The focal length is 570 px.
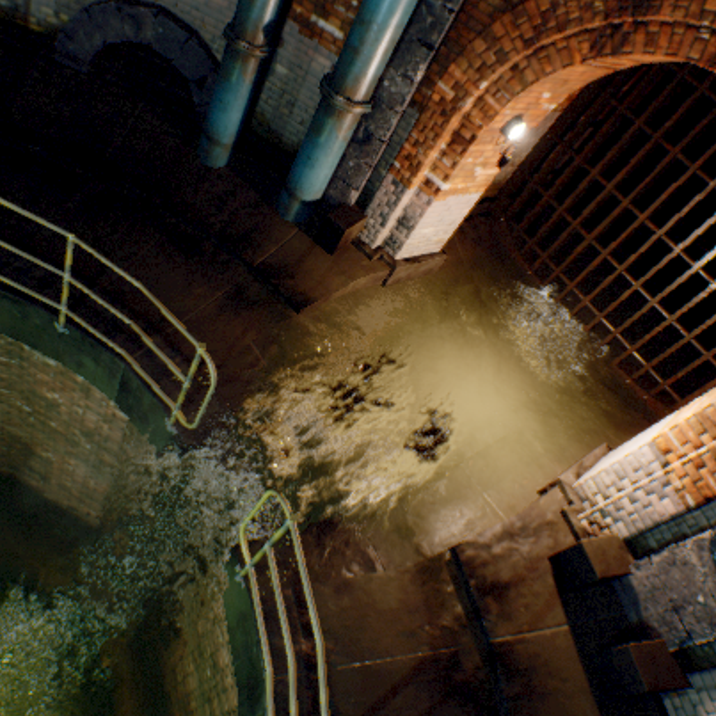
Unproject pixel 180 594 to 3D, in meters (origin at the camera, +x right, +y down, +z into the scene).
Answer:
(-2.27, 2.92, 7.54)

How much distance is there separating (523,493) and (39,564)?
392 inches

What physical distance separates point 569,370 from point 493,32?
4961 mm

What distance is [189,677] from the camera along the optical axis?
7476 millimetres

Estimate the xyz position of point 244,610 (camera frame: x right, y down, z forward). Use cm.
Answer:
(-93, 197, 483)

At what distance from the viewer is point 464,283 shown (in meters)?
8.38

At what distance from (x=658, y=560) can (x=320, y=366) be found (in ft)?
11.6

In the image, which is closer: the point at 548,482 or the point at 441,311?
the point at 548,482

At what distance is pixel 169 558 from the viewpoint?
7522mm

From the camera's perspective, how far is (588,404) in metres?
8.00

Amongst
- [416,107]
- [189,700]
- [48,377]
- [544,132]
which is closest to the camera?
[416,107]

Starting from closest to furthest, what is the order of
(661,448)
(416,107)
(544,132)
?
(661,448)
(416,107)
(544,132)

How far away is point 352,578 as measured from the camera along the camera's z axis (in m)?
5.18

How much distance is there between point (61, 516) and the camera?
9.46 metres

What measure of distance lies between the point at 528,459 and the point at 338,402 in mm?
2333

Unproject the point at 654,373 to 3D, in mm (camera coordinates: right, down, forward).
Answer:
(4084, 148, 8296)

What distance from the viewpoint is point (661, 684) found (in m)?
5.06

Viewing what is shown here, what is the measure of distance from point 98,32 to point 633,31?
585 cm

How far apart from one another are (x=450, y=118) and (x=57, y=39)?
16.3 ft

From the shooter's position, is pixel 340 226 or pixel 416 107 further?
pixel 340 226

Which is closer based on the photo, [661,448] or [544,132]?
[661,448]

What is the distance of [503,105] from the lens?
18.2ft

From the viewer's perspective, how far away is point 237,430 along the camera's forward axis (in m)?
5.88
